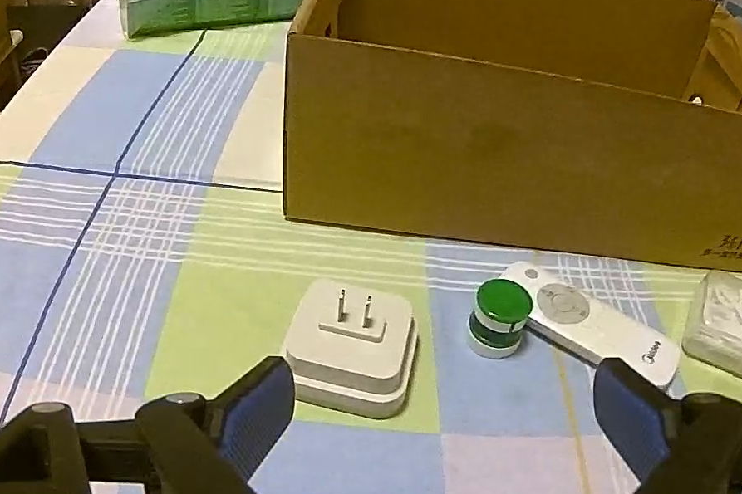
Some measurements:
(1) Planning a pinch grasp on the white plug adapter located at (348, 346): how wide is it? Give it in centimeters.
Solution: 6.1 cm.
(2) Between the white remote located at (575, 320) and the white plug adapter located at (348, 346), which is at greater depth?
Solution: The white remote.
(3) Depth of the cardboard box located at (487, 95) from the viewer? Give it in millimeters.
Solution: 321 mm.
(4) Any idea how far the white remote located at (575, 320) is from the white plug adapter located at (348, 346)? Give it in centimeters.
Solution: 13.2 cm.
